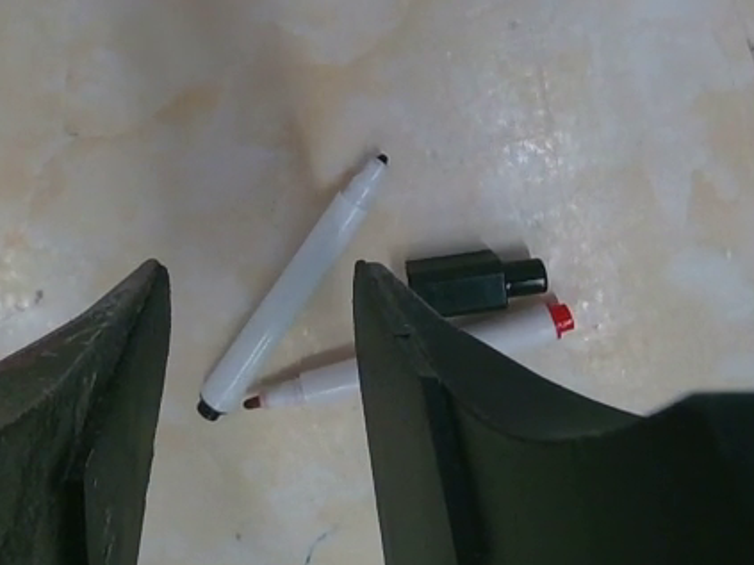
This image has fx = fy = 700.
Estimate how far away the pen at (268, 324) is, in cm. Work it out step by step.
Real span ~ 8.7 cm
Opposite edges: (205, 418), (382, 156)
Span in pixels = sqrt((382 - 205)**2 + (418 - 156)**2) = 316 px
Distance = focal length * real span / span in pixels = 700 * 8.7 / 316 = 19.3 cm
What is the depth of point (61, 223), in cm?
18.8
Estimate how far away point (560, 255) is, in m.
0.181
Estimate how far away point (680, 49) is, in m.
0.170
